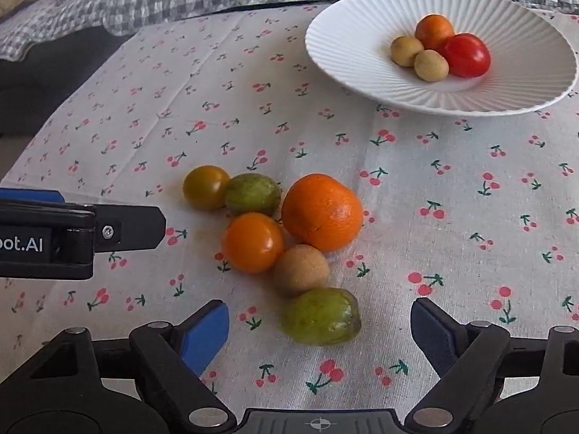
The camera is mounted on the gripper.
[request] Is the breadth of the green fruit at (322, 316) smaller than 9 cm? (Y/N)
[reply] Y
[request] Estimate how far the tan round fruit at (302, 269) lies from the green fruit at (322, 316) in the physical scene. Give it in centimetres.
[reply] 3 cm
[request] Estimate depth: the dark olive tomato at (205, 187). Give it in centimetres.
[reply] 23 cm
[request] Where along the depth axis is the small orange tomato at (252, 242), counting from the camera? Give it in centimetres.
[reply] 19 cm
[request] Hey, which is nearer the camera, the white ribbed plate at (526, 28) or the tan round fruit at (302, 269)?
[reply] the tan round fruit
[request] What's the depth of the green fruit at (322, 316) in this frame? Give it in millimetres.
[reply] 165 mm
